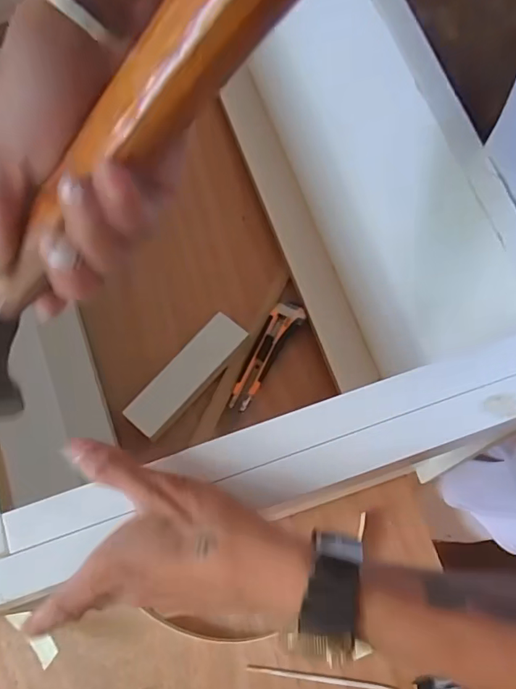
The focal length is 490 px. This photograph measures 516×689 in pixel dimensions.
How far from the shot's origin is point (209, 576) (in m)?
0.198

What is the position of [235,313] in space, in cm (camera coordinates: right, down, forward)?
(-2.9, -1.9, 70.1)

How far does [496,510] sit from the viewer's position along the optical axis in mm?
461

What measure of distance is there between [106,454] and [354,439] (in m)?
0.132

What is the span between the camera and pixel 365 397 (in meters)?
0.271

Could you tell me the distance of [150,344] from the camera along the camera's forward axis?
0.689 meters

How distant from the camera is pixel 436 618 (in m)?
0.180

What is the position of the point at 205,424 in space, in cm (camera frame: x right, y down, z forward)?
(-6.1, 11.1, 57.2)

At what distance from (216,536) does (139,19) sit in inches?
7.67

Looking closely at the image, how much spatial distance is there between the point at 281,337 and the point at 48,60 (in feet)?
1.443

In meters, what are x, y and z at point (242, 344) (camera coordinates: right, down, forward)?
(-0.017, 0.019, 0.602)

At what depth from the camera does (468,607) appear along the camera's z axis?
18.5 cm

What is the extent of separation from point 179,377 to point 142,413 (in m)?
0.061

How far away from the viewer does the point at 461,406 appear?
0.266 m

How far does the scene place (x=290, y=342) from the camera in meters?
0.618

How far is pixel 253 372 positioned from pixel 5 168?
1.351 ft

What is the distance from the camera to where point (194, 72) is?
0.177m
